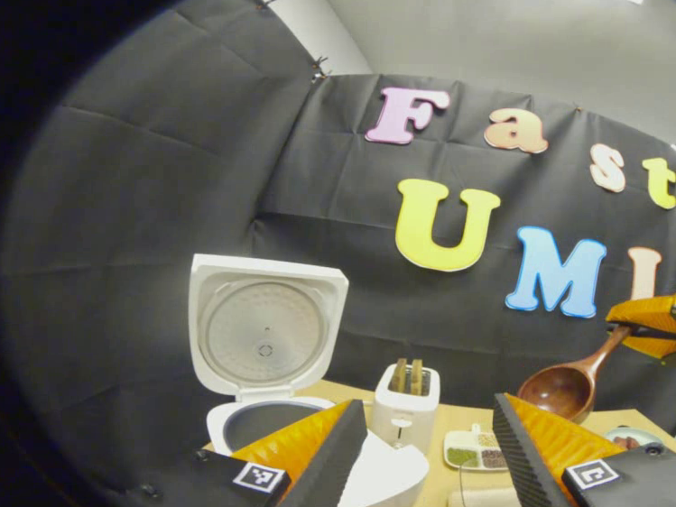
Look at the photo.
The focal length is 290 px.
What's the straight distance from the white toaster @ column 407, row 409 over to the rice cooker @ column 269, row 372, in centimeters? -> 28 centimeters.
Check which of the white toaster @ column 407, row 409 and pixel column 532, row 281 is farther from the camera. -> Pixel column 532, row 281.
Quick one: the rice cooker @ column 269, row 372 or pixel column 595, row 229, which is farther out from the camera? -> Pixel column 595, row 229.
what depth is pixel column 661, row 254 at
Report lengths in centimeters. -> 55 centimeters.
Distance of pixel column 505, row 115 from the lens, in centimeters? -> 90 centimeters.
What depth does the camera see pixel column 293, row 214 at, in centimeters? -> 108 centimeters.
